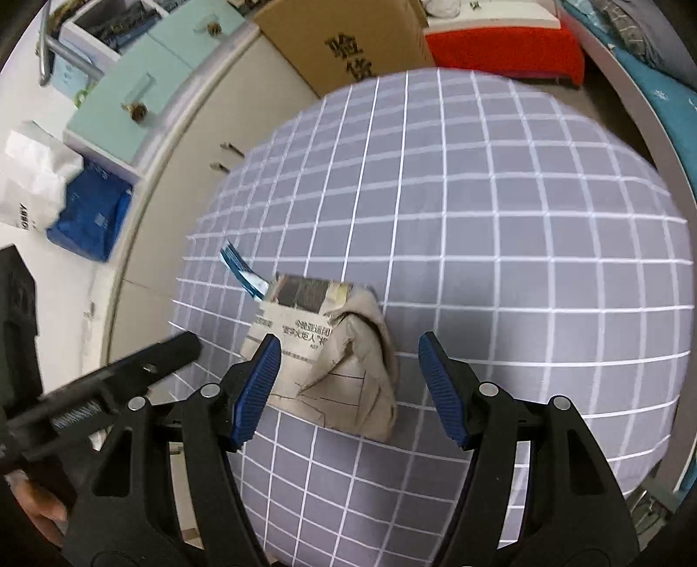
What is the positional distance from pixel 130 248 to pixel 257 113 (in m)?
0.55

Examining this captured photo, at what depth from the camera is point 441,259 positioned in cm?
17.6

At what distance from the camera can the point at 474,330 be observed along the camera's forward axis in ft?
0.49

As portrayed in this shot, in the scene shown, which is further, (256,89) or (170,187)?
(256,89)

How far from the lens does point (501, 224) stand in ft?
0.53

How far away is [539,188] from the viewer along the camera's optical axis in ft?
0.50

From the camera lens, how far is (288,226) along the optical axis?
0.26 m

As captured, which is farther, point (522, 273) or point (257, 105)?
point (257, 105)

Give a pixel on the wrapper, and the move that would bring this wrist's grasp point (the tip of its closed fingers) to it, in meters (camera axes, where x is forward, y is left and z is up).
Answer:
(242, 271), offset (0.130, 0.111, 0.034)

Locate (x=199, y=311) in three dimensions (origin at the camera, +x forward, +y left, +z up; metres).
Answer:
(0.296, 0.188, -0.053)

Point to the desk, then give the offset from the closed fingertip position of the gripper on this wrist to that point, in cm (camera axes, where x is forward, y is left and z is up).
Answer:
[523,218], offset (2.5, -11.7, 7.1)

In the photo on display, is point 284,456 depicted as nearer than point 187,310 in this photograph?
Yes

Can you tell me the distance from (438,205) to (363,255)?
0.07 m

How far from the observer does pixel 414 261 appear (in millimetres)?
185

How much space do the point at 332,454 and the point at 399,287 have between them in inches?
5.34

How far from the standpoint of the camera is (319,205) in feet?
0.81

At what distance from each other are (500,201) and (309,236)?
0.16 meters

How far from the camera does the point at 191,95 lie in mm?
584

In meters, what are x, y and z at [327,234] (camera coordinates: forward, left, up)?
(0.232, 0.020, 0.029)
